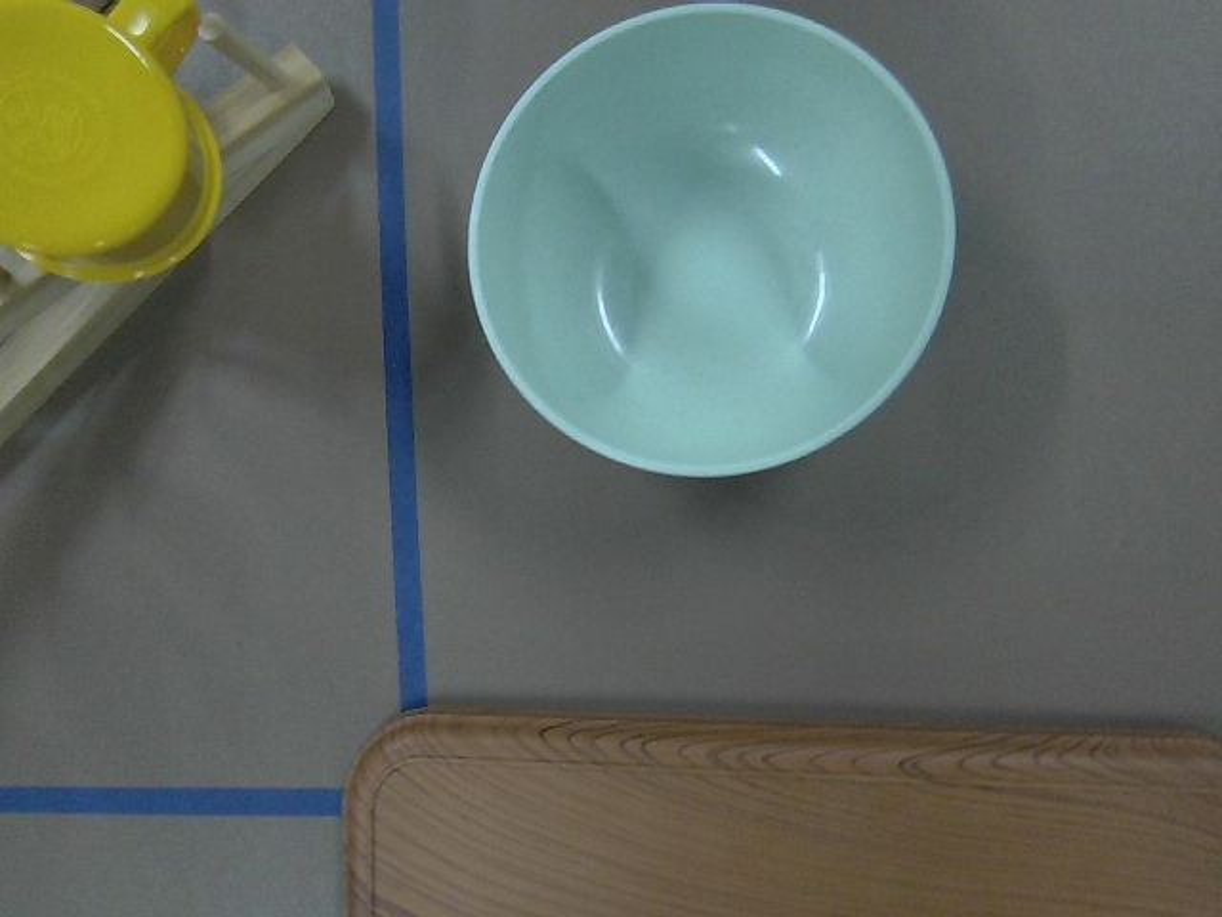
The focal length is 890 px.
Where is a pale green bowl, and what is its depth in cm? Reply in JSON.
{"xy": [709, 232], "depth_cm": 30.1}
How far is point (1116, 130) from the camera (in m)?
0.301
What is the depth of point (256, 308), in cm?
32.6
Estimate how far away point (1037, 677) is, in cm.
30.4
